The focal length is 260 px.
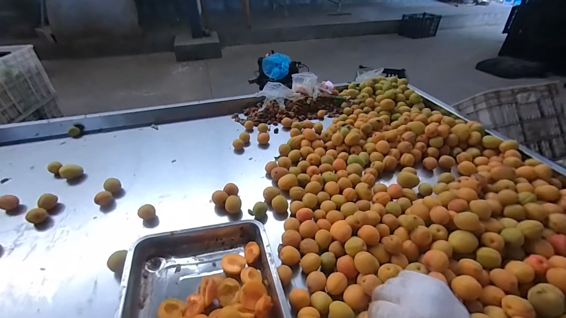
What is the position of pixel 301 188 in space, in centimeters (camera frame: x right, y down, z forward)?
(4.6, 7.5, 67.9)

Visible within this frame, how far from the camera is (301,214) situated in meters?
0.604

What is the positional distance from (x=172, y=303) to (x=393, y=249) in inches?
16.10

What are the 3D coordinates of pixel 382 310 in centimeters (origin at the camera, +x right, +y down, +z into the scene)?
(9.1, 14.0, 24.2)

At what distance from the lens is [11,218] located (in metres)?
0.628

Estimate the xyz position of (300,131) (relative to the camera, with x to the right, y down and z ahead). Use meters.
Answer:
(0.060, -0.094, 0.905)

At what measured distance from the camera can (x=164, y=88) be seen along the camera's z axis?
2.294 meters

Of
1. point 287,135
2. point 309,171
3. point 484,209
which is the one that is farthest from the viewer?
point 287,135

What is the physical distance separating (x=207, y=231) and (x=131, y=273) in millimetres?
153

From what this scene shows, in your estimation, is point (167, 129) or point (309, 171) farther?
point (167, 129)

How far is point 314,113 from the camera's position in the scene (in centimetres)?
102.6

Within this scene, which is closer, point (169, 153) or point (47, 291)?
point (47, 291)

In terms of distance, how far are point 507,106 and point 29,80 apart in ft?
6.915

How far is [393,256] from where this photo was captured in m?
0.515

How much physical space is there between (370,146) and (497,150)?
0.355 m

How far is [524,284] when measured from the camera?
44.8 centimetres

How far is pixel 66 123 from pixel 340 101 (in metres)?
1.015

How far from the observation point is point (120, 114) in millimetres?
986

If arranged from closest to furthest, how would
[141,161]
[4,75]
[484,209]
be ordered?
[484,209], [141,161], [4,75]

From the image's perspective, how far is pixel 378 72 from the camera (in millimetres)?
1528

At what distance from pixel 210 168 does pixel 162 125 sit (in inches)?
13.62

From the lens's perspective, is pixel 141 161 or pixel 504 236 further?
pixel 141 161

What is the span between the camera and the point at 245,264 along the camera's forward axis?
1.698ft
